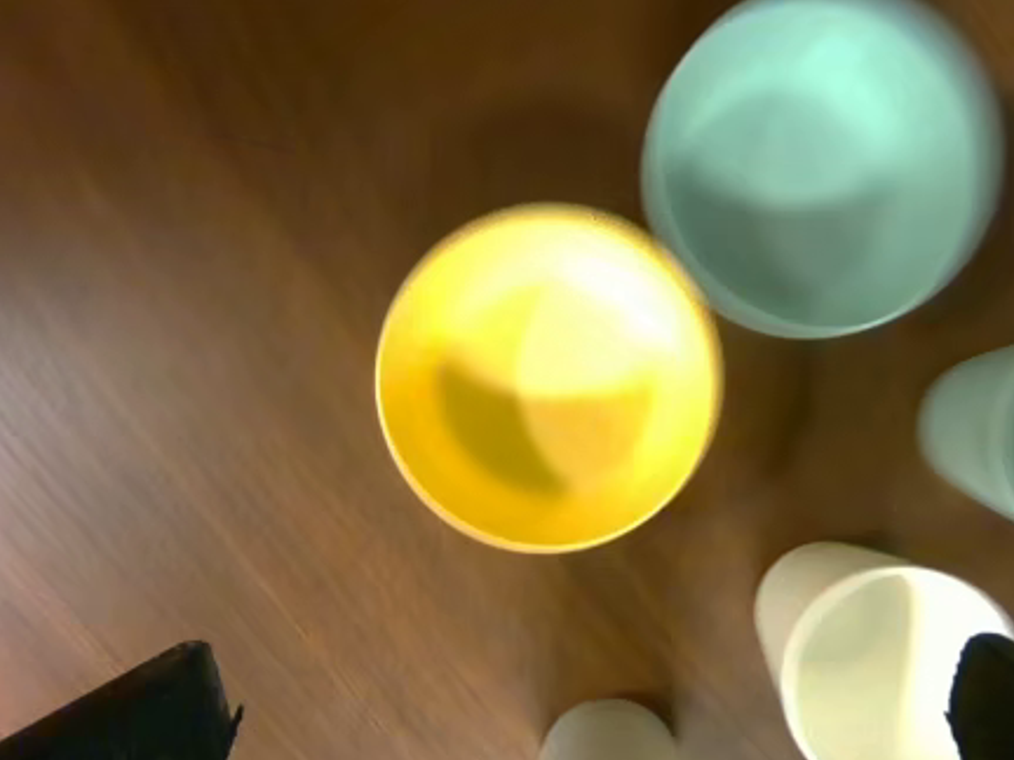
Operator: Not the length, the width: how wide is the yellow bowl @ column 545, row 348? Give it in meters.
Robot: About 0.121 meters.
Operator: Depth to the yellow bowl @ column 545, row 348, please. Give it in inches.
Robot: About 12.2 inches.
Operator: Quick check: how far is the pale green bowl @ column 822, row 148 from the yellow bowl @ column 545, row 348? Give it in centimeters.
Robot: About 13.9 centimeters.
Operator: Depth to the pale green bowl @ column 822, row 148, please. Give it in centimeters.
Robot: About 30.9 centimeters.
